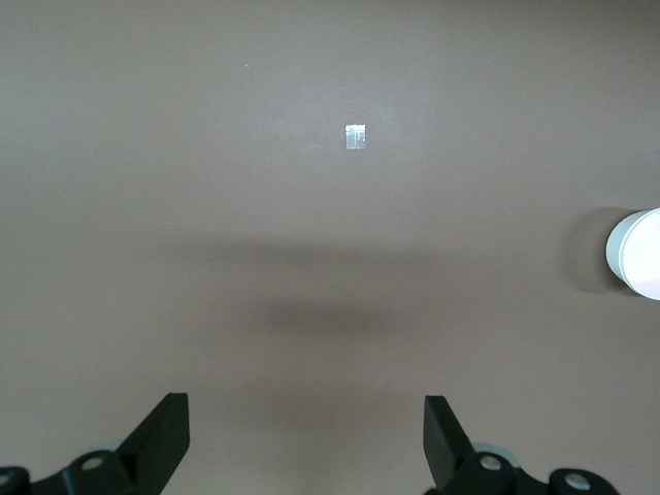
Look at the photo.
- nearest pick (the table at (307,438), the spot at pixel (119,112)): the spot at pixel (119,112)
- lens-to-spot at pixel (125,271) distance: 55.0 centimeters
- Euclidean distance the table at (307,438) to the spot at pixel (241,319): 21.2 centimeters
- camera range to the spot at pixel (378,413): 59.0 centimeters
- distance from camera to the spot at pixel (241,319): 56.4 centimeters
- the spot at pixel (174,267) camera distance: 54.8 centimeters
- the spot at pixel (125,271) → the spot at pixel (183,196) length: 13.7 centimeters
